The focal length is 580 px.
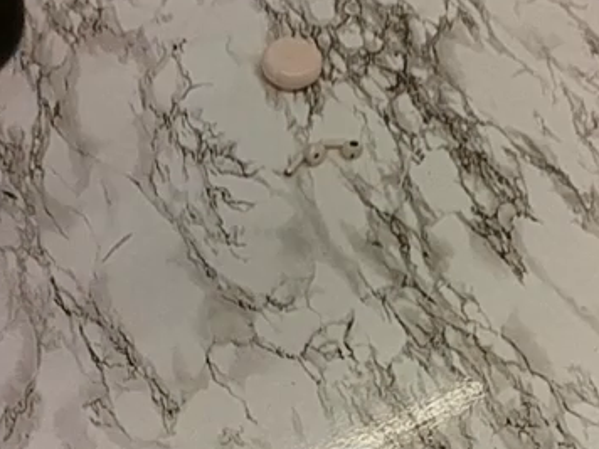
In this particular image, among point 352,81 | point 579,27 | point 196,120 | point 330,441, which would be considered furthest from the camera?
point 579,27

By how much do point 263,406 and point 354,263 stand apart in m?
0.117

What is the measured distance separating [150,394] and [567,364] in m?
0.291

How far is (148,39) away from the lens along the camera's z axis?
1.550ft

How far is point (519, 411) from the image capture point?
365 mm

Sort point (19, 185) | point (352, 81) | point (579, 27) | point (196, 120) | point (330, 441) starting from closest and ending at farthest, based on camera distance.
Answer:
point (330, 441) < point (19, 185) < point (196, 120) < point (352, 81) < point (579, 27)

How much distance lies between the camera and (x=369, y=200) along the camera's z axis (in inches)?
16.72

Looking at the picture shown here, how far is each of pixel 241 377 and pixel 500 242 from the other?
21.6cm

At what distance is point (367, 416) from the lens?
1.169 ft

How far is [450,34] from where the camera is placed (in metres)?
0.514

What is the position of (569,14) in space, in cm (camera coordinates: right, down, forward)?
(29.0, -23.0, 55.4)

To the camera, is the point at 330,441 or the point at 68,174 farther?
the point at 68,174

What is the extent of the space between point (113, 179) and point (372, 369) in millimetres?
227

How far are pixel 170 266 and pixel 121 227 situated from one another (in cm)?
4.6

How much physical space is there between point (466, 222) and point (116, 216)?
0.844ft

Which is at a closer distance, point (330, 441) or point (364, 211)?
point (330, 441)

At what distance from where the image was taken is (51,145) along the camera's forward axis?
41.9 centimetres

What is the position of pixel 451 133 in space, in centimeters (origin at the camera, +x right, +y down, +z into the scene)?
(12.4, -7.5, 46.1)

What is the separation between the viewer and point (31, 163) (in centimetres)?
41.0

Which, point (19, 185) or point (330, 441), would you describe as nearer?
point (330, 441)

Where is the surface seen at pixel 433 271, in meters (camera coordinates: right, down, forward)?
(0.095, 0.034, 0.405)

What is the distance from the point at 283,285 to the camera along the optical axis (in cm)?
39.0

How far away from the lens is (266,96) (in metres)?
0.457
